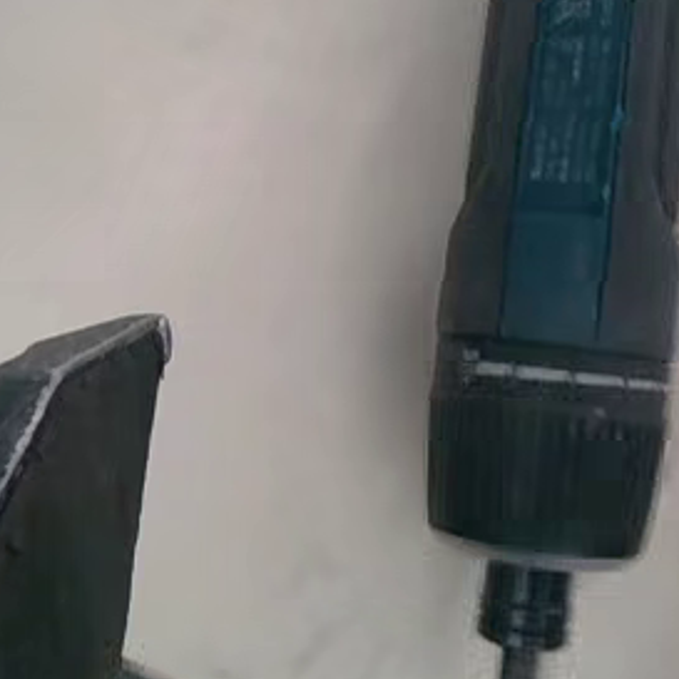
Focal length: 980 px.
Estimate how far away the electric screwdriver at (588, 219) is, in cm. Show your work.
True size ≈ 3.4 cm
Opposite edges: (460, 207), (678, 229)
Size in pixels = √((678 − 460)² + (229 − 207)²) = 219 px
Depth = focal length × true size ÷ size in pixels = 980 × 3.4 ÷ 219 = 15.2 cm
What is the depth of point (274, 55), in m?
0.19
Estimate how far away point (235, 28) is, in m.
0.19
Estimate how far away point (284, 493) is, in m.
0.18
